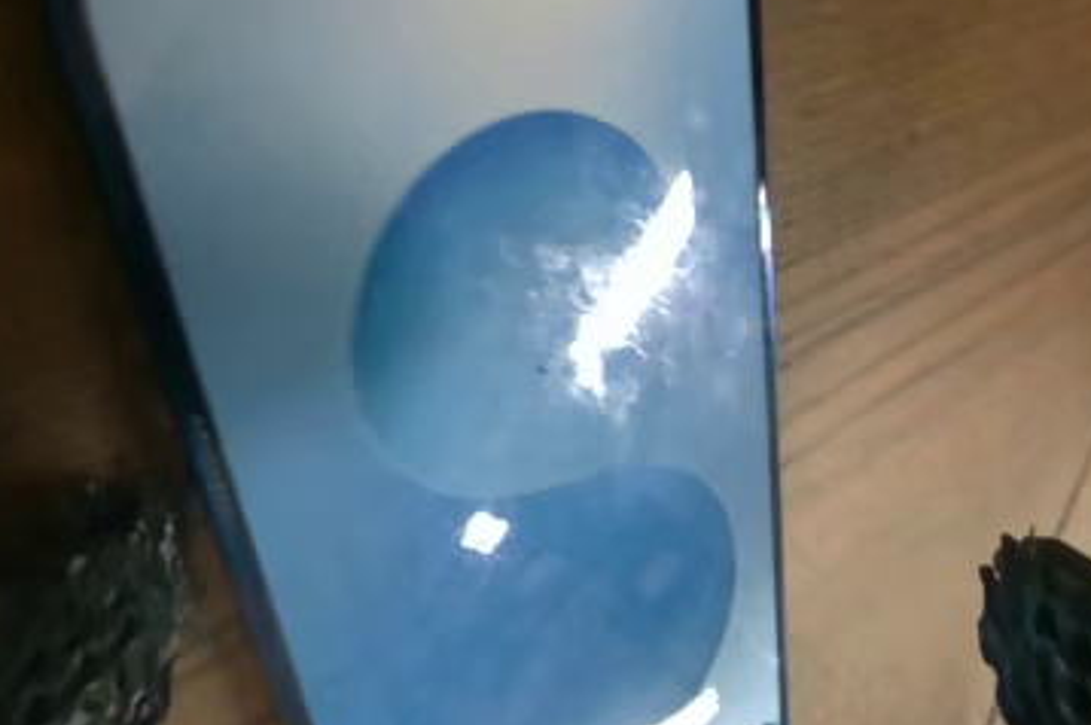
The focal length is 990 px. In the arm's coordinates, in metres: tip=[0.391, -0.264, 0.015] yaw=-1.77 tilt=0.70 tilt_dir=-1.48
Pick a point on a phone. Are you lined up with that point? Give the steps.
Phone: at (409, 35)
Spot straight below the gripper: (487, 506)
Gap right in the picture ≈ -0.007 m
Gap up in the picture ≈ 0.052 m
Picture right, in the arm's axes = (cos(yaw), sin(yaw)) = (cos(-1.77), sin(-1.77)) = (-0.198, -0.980)
Picture up, in the arm's axes = (-sin(yaw), cos(yaw)) = (0.980, -0.198)
Move = gap right × picture right + gap up × picture up = -0.007 × (-0.198, -0.980) + 0.052 × (0.980, -0.198) = (0.052, -0.003) m
Goal = tip + move = (0.391, -0.264) + (0.052, -0.003) = (0.443, -0.267) m
Length of the move = √(0.052² + (-0.003)²) = 0.052 m
Lined up (within 0.02 m)? 0.052 ≥ 0.02, so no
